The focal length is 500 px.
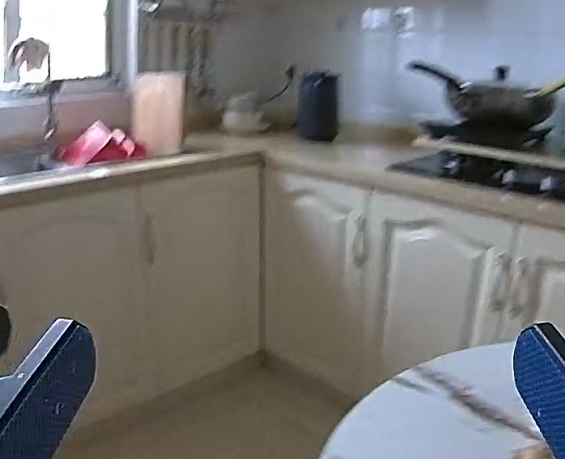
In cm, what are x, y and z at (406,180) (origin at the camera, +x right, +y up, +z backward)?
(29.1, 11.3, -115.3)

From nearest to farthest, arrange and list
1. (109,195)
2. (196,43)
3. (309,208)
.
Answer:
(109,195)
(309,208)
(196,43)

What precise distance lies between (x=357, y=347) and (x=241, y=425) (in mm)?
409

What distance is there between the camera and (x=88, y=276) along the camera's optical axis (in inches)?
45.60

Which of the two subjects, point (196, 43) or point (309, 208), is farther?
point (196, 43)

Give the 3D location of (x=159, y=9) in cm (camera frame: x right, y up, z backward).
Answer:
(-46.5, 80.6, -169.5)

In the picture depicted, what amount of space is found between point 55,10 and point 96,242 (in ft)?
3.240

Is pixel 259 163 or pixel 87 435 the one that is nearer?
pixel 87 435

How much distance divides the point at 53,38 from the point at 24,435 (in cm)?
184.7

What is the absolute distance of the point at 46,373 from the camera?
88 millimetres

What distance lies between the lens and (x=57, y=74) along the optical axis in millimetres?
1641

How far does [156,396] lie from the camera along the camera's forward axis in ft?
4.576

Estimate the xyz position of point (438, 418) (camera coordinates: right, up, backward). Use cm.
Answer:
(15.8, -19.9, -47.7)

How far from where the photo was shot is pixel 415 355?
123.8cm

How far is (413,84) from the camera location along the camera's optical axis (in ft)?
5.511

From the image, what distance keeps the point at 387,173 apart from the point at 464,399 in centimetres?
77.6

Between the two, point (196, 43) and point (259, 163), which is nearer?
point (259, 163)

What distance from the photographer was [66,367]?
0.313 feet

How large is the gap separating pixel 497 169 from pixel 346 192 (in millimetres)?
394

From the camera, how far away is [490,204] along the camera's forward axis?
1009 millimetres

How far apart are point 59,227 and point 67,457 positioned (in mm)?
653

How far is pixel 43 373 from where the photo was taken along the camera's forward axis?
0.087 metres

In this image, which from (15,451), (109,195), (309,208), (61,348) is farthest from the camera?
(309,208)
